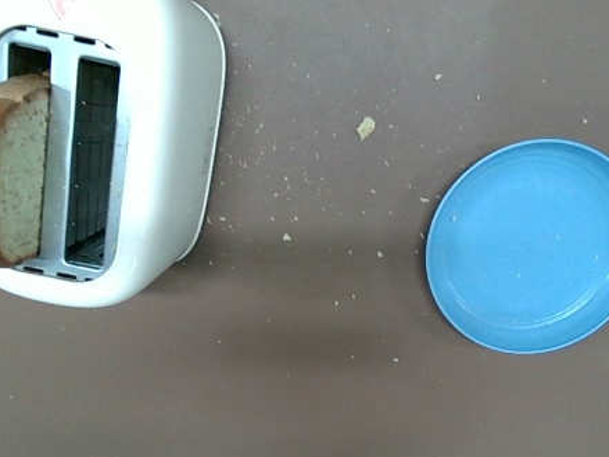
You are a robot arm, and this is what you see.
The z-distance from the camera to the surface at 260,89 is 482 millimeters.
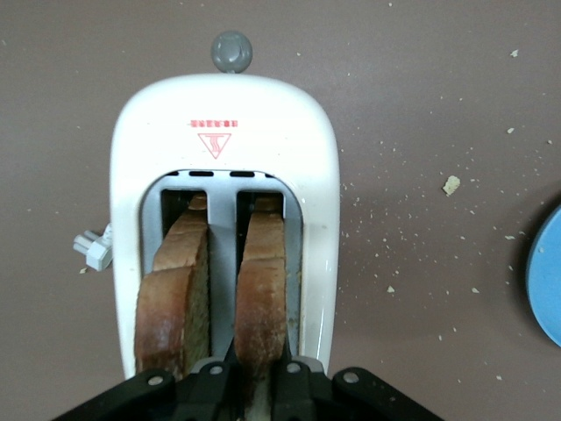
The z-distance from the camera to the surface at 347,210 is 342 millimeters.
